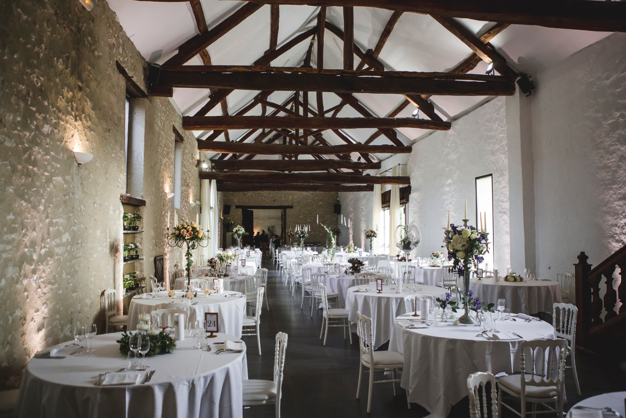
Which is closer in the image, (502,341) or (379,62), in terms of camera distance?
(502,341)

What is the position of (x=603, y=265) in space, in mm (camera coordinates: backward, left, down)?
(-4828, -3547, 683)

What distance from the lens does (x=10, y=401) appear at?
2598 mm

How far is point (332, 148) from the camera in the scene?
10797 millimetres

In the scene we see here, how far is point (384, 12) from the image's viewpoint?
7.88m

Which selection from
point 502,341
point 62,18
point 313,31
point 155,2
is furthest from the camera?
point 313,31

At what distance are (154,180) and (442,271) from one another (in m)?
5.72

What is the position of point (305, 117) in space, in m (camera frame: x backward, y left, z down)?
(-8.79, 0.16, -2.04)

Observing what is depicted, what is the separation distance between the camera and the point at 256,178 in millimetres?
13836

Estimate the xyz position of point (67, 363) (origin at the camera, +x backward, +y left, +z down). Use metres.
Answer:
(-2.51, 1.56, 0.98)

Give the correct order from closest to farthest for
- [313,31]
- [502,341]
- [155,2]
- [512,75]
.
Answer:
[502,341] → [155,2] → [512,75] → [313,31]

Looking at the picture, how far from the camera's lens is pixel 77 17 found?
12.9 feet

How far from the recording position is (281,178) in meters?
13.8

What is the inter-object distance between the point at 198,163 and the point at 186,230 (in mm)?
6707

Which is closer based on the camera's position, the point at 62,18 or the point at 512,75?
the point at 62,18

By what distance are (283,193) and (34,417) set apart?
19.2 metres

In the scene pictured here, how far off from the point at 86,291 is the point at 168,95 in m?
3.44

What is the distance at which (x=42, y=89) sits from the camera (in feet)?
11.0

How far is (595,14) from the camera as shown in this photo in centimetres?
421

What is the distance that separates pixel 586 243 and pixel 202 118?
749 cm

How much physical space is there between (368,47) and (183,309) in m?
8.01

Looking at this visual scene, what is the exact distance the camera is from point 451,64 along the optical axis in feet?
26.6

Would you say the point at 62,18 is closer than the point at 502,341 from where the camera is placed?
No
